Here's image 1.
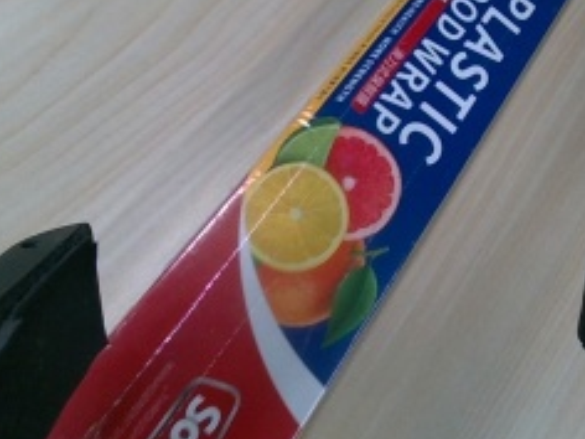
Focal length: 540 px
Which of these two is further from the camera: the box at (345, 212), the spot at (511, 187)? the spot at (511, 187)
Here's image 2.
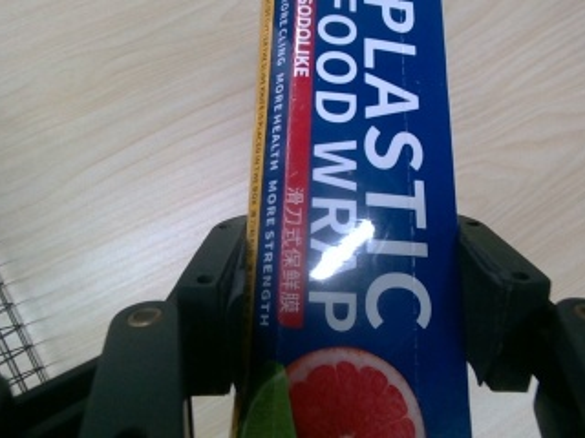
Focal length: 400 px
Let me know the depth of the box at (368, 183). 0.090 metres
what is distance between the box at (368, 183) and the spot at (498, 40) 0.248 metres
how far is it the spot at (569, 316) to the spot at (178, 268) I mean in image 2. 0.213 metres
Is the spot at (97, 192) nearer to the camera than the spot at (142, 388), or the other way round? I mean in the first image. the spot at (142, 388)
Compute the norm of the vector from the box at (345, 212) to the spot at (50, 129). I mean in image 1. 0.120 metres
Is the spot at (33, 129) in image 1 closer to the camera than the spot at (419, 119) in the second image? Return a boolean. false
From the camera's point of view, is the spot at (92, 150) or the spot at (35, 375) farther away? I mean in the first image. the spot at (92, 150)
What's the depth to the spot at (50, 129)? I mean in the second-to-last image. 0.198 metres
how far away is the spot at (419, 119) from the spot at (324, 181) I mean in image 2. 0.032 metres
